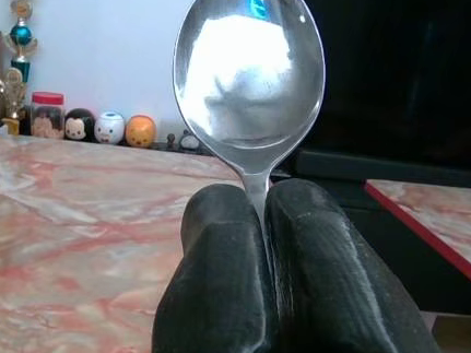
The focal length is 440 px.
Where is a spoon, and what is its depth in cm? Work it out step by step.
Pixel: (249, 62)
Opposite edges: (176, 44), (314, 122)
Span in the image = sqrt((314 - 176)^2 + (122 - 44)^2) = 159 px
Real span ≈ 4.2 cm
Depth = focal length * real span / span in the image = 440 * 4.2 / 159 = 11.6 cm
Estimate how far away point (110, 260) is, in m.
0.445
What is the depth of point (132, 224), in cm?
53.3
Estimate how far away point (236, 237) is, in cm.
7.1
